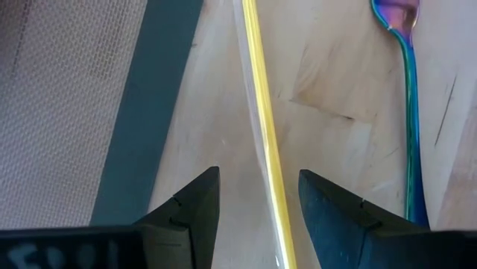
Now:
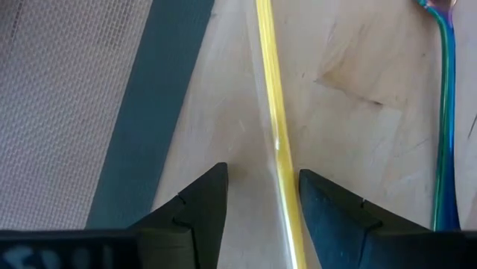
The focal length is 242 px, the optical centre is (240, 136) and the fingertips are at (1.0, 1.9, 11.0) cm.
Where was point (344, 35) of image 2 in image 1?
[316, 57]
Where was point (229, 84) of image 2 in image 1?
[212, 105]
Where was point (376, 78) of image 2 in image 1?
[346, 95]
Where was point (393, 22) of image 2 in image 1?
[361, 43]
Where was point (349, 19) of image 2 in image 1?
[319, 42]
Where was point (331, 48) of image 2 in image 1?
[304, 69]
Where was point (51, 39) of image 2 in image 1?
[48, 72]
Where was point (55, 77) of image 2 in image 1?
[53, 107]
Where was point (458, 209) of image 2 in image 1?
[428, 213]
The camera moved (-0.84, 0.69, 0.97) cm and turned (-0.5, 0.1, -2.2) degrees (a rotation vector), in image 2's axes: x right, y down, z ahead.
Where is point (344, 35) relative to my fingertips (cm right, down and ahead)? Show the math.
Match in image 1: (316, 57)
Lens distortion: small
Without the rotation = (316, 57) rotated by (0.5, -0.1, 2.2) degrees = (319, 58)
Disparity in x = 319 - 344 = -25 px
Pixels from centre = 319 - 240 = 79 px
Depth = (focal length × move right - pixels from centre × move ahead) / disparity = (242 × (-0.84) - 79 × 0.97) / (-25) = (-203.28 - 76.63) / (-25) = -279.91 / (-25) = 11.2 cm
Right of the camera = (x - centre x) × depth / focal length = (344 - 240) × 11.2 / 242 = 4.8 cm
Down from the camera = (y - centre y) × depth / focal length = (35 - 136) × 11.2 / 242 = -4.7 cm
Offset = (right, down, depth) - fingertips = (4.8, -4.7, 11.2) - (1.0, 1.9, 11.0) = (3.8, -6.6, 0.2) cm
If I closed now, would that point be between the fingertips? no
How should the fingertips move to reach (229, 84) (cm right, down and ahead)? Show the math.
Match in image 1: (212, 105)
Lens distortion: small
Without the rotation = (212, 105) rotated by (0.5, -0.1, 2.2) degrees = (213, 102)
Disparity in y = 102 - 84 = 18 px
Pixels from centre = 102 - 136 = -34 px
Depth = (focal length × move down - pixels from centre × move ahead) / disparity = (242 × 0.69 - (-34) × 0.97) / 18 = (166.98 - (-32.98)) / 18 = 199.96 / 18 = 11.1 cm
Right of the camera = (x - centre x) × depth / focal length = (229 - 240) × 11.1 / 242 = -0.5 cm
Down from the camera = (y - centre y) × depth / focal length = (84 - 136) × 11.1 / 242 = -2.4 cm
Offset = (right, down, depth) - fingertips = (-0.5, -2.4, 11.1) - (1.0, 1.9, 11.0) = (-1.5, -4.3, 0.1) cm
If I closed now, would that point be between the fingertips? no
